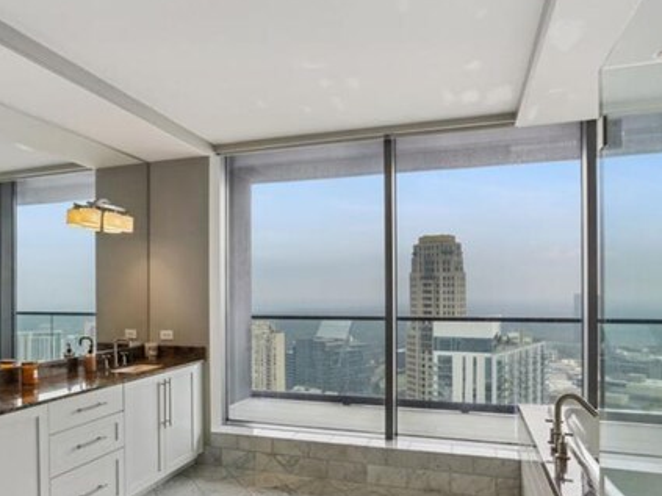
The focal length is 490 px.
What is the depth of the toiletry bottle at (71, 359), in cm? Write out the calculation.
Opposite edges: (68, 342), (74, 375)
Actual size ≈ 25.7 cm
Size in pixels = √((74 - 68)² + (375 - 342)²) = 34 px
Distance = focal length · actual size / size in pixels = 490 · 25.7 / 34 = 370.4 cm
